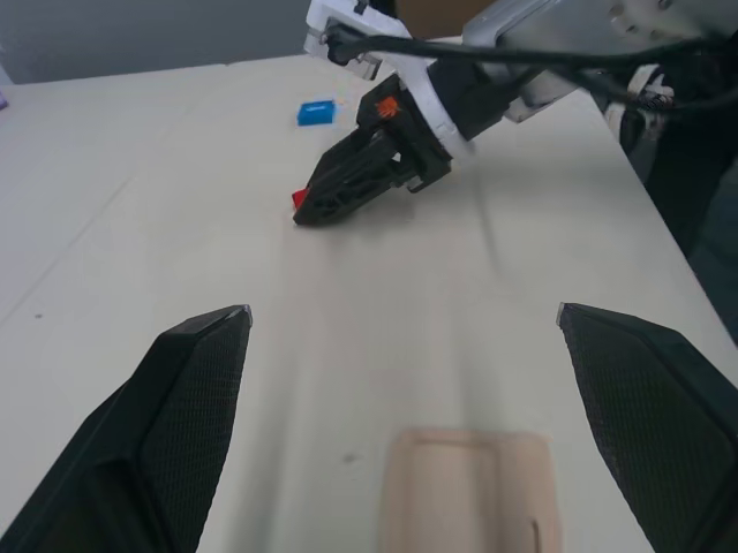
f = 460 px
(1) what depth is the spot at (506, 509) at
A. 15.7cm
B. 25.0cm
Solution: A.
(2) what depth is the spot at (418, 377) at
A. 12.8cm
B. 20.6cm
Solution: B.
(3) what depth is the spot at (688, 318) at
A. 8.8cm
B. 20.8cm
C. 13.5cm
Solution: B.
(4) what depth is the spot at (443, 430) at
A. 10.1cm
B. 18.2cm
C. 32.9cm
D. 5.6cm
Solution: B.
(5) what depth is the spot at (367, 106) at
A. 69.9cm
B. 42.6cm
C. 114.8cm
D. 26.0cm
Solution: D.
